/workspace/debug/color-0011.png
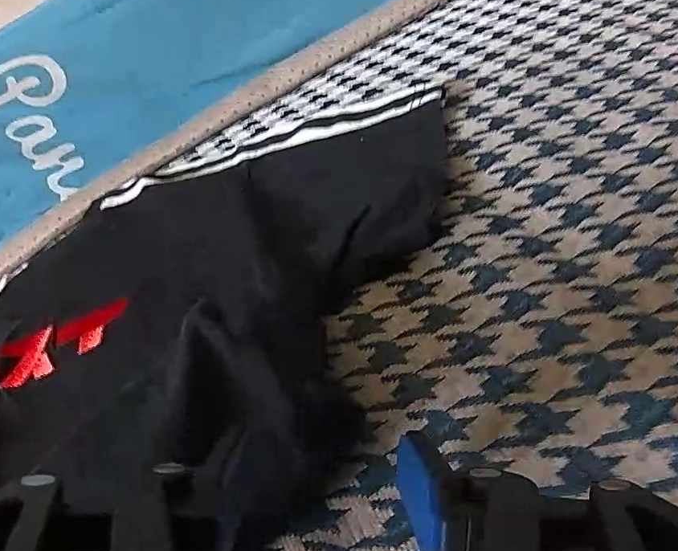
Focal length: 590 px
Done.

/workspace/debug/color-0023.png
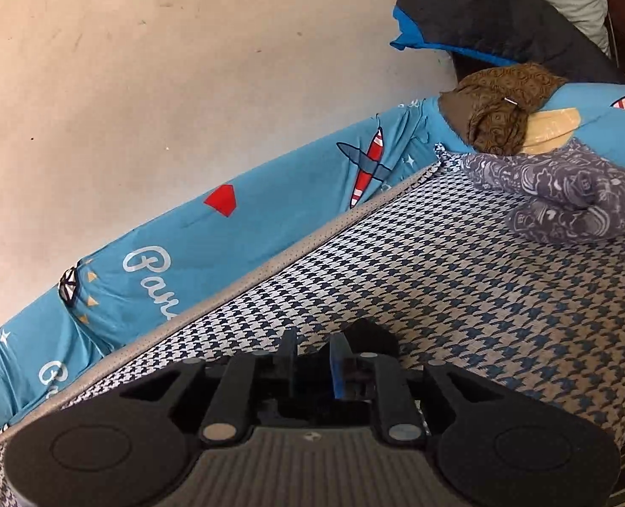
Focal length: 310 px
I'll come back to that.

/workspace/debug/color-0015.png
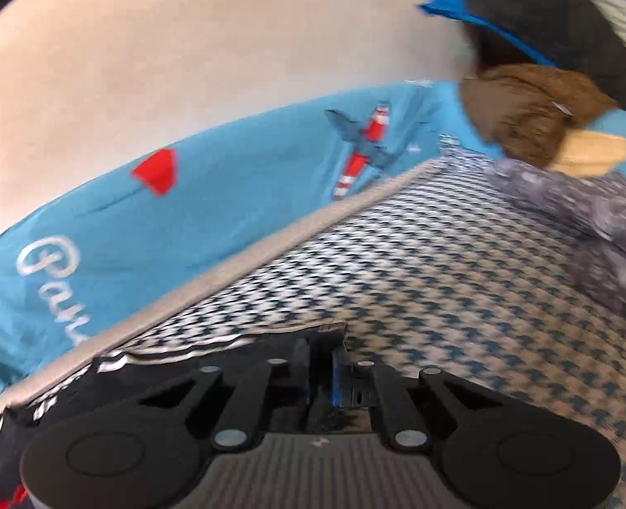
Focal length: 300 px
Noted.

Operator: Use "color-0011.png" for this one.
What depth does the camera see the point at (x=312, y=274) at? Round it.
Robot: The distance between the lens and the point at (x=312, y=274) is 0.25 m.
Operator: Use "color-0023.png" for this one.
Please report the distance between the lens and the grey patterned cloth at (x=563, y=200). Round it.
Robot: The range from the camera to the grey patterned cloth at (x=563, y=200) is 0.28 m.
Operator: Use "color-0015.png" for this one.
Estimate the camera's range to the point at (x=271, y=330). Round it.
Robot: From where the picture was taken, the point at (x=271, y=330) is about 0.27 m away.
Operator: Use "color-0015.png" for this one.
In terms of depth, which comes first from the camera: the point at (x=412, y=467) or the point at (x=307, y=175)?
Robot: For the point at (x=412, y=467) versus the point at (x=307, y=175), closer to the camera is the point at (x=412, y=467).
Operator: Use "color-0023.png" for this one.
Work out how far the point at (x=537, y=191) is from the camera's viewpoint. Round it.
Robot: Measured from the camera, the point at (x=537, y=191) is 0.33 m away.
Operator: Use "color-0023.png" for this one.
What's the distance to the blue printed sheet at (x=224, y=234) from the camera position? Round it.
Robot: Measured from the camera, the blue printed sheet at (x=224, y=234) is 0.54 m away.
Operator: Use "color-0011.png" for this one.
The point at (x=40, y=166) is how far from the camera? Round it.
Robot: The distance from the camera to the point at (x=40, y=166) is 0.45 m.
